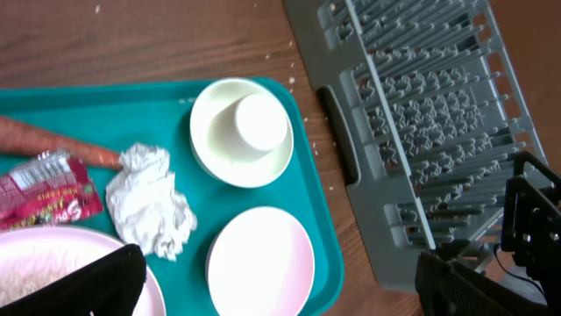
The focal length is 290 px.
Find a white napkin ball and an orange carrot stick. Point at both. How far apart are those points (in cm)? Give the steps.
White napkin ball: pixel (150, 204), depth ≈ 25.9 cm
Orange carrot stick: pixel (53, 144), depth ≈ 23.4 cm
Offset across the image ≈ 8.8 cm
Depth offset = 25.9 - 23.4 = 2.5 cm
Distance = √(offset across the image² + depth offset²) = √(8.8² + 2.5²) = 9.1 cm
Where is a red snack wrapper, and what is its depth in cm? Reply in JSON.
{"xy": [44, 190], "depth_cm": 22.7}
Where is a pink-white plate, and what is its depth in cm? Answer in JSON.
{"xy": [53, 269], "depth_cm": 23.2}
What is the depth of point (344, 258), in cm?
40.6
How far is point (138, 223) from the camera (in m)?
0.249
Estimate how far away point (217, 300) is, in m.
0.267
